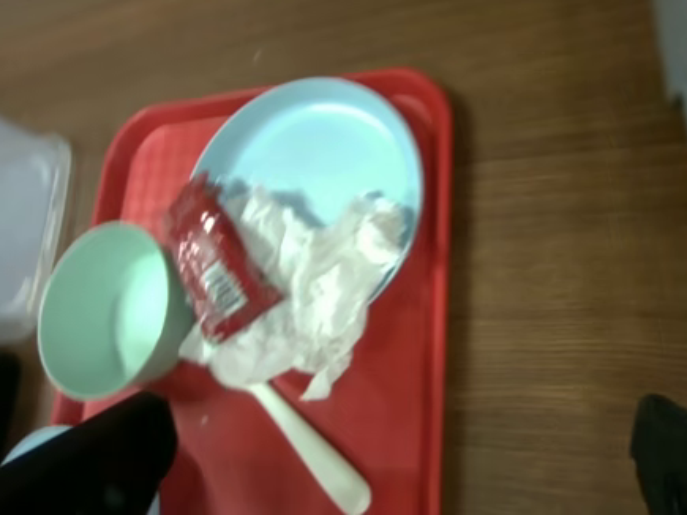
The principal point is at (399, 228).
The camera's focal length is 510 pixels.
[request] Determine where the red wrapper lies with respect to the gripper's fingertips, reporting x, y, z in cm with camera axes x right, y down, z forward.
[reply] (-10.5, 0.5, 22.6)
